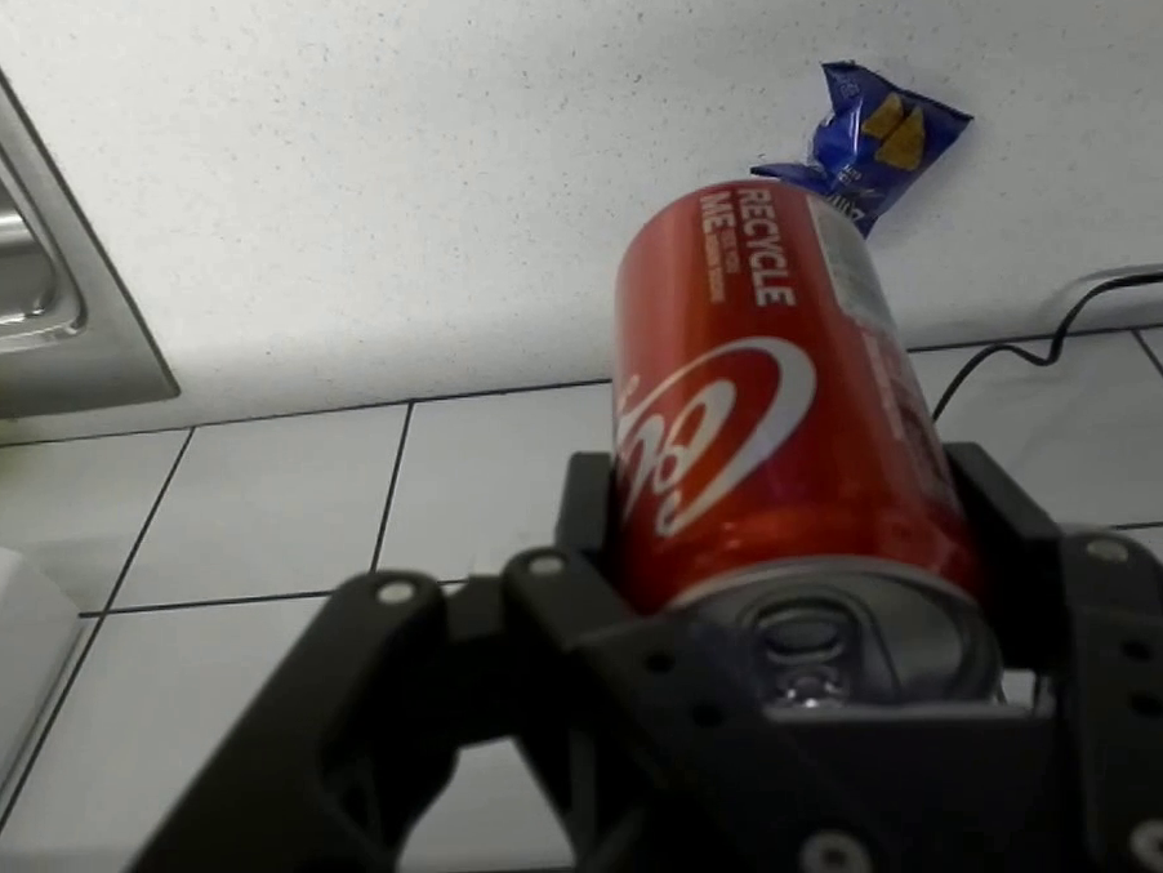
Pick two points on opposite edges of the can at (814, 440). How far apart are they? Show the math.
True size ≈ 4.8 cm
Edges: (617, 450), (935, 435)
Size in the image = √((935 − 617)² + (450 − 435)²) = 318 px
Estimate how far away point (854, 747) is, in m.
0.092
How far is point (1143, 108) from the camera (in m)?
0.631
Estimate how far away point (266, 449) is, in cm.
80.5
